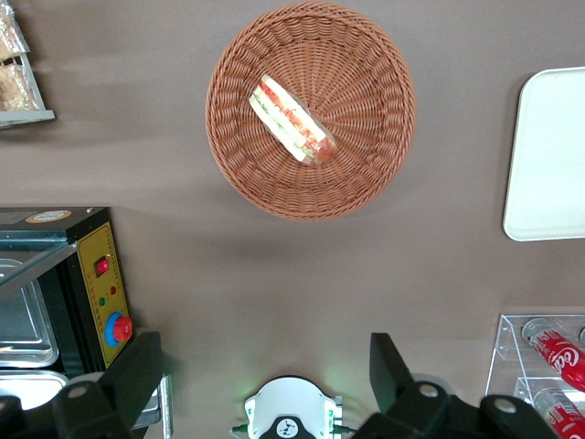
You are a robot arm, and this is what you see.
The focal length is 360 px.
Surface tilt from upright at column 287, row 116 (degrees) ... 47 deg
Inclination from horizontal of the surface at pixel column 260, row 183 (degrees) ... 57 deg
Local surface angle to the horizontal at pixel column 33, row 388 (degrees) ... 3 deg
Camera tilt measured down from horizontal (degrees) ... 71 deg
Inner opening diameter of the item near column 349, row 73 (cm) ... 27.3 cm
